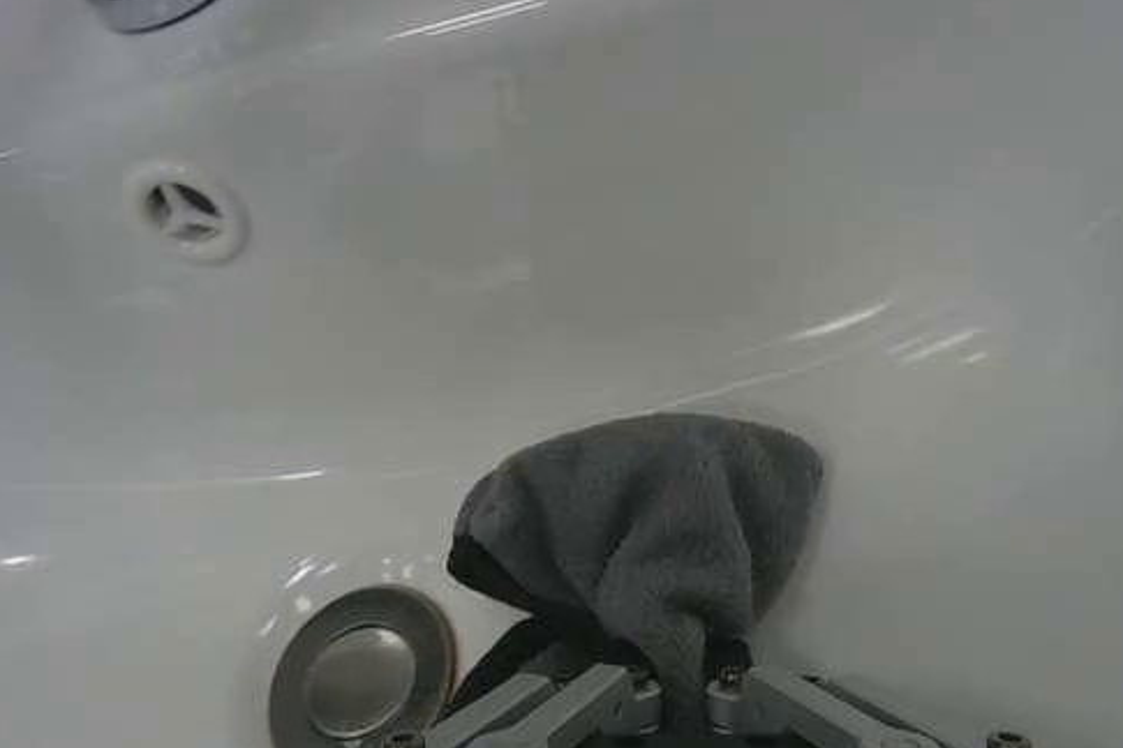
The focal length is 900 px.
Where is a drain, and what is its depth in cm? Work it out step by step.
Position in the image: (366, 672)
Edge pixels: (276, 746), (440, 614)
Size in pixels = sqrt((440 - 276)^2 + (746 - 614)^2) = 211 px
Actual size ≈ 6.2 cm
Depth = focal length * actual size / size in pixels = 900 * 6.2 / 211 = 26.4 cm
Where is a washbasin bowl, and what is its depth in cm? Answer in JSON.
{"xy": [976, 190], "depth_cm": 19.9}
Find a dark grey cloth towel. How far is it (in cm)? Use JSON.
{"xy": [657, 525], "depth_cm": 18.4}
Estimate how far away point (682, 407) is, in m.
0.241
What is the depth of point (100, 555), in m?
0.301
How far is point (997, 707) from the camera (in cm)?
19.6
